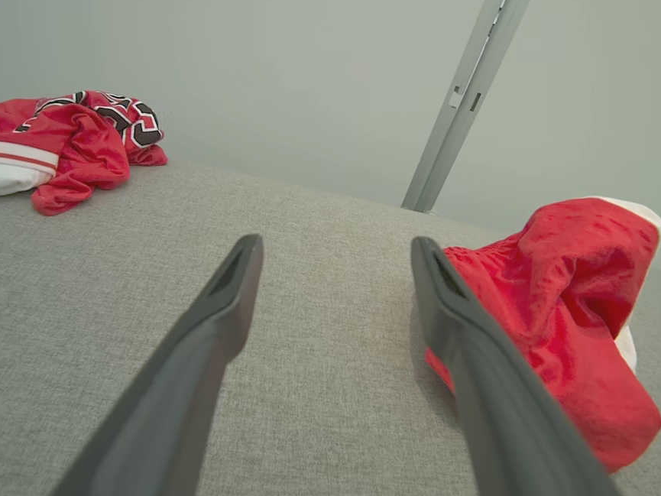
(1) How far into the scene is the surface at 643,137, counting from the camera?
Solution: 74.4 cm
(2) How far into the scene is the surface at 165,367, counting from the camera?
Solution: 6.6 cm
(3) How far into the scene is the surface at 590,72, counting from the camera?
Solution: 67.5 cm
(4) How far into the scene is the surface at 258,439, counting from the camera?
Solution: 19.3 cm
